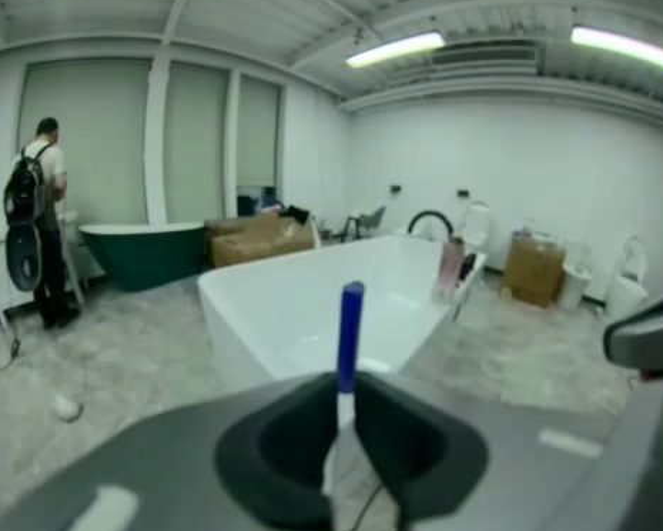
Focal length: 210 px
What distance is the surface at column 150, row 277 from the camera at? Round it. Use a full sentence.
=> Along the camera's viewing axis, the surface at column 150, row 277 is 1.7 m out.
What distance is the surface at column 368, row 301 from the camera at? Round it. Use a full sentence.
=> Along the camera's viewing axis, the surface at column 368, row 301 is 1.4 m out.
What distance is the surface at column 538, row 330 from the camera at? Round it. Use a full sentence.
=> Along the camera's viewing axis, the surface at column 538, row 330 is 1.3 m out.
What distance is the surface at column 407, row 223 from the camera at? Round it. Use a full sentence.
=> Along the camera's viewing axis, the surface at column 407, row 223 is 3.5 m out.
